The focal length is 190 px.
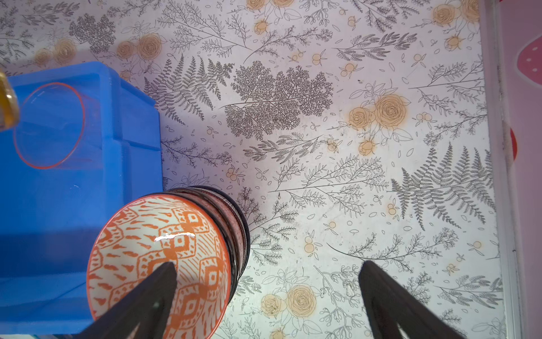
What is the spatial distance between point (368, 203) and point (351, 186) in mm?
30

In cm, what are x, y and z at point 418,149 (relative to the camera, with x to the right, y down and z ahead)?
(19.9, -2.0, 25.1)

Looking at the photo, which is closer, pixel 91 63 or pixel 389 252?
pixel 91 63

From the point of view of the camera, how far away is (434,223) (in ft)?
0.802

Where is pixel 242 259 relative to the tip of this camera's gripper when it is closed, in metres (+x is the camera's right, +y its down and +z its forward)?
(-0.023, 0.034, 0.089)

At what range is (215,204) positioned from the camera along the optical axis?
0.171 m

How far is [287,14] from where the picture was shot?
0.914ft

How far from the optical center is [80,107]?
251mm

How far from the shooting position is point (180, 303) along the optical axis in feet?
0.596

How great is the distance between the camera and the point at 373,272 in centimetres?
8.4

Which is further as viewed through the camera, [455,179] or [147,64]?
[147,64]

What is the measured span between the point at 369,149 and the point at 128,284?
0.995 feet

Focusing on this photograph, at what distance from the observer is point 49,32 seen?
0.315 metres

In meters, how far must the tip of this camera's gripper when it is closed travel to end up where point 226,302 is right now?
0.071

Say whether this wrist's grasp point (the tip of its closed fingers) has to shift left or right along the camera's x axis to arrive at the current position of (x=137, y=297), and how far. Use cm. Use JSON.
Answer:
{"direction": "left", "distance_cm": 4.8}

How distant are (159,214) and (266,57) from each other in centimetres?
23.7

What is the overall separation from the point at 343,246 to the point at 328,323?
0.096 meters

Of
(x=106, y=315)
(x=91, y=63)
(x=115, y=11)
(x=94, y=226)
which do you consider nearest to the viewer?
(x=106, y=315)

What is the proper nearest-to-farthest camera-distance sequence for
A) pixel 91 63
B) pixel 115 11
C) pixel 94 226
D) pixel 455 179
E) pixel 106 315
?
pixel 106 315 → pixel 91 63 → pixel 455 179 → pixel 94 226 → pixel 115 11

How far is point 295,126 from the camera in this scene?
0.880 feet

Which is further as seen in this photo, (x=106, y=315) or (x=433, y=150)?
(x=433, y=150)

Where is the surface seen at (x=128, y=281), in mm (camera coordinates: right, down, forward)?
(-129, 101, 176)

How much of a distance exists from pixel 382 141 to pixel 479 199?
135 millimetres

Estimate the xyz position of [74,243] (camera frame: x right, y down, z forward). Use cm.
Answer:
(-28.6, 10.9, 28.1)

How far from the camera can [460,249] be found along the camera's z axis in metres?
0.240

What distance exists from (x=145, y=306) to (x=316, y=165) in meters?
0.227

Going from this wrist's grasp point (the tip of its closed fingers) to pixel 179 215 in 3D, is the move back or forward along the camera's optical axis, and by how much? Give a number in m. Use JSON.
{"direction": "forward", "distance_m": 0.095}
